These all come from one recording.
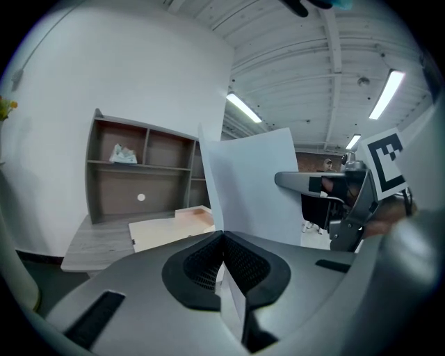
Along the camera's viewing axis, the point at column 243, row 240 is 0.3 ft out.
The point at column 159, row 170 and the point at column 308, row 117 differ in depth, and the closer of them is the point at column 159, row 170.
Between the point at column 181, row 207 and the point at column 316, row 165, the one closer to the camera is the point at column 181, row 207.
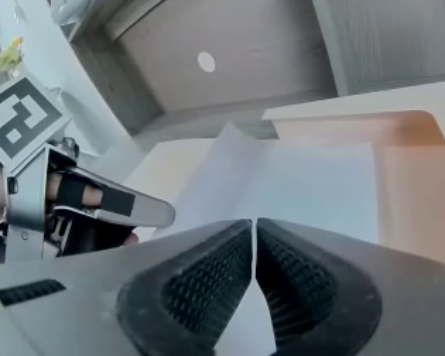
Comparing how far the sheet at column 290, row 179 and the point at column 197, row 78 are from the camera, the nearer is the sheet at column 290, row 179.
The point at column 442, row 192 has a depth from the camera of 0.4 ft.
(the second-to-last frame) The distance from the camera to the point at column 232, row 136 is 14.6 ft.
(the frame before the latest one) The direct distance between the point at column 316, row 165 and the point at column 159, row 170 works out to 17.7 ft.
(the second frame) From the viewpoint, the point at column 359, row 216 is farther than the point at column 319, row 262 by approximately 0.3 ft.
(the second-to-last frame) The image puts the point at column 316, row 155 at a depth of 11.9 ft.
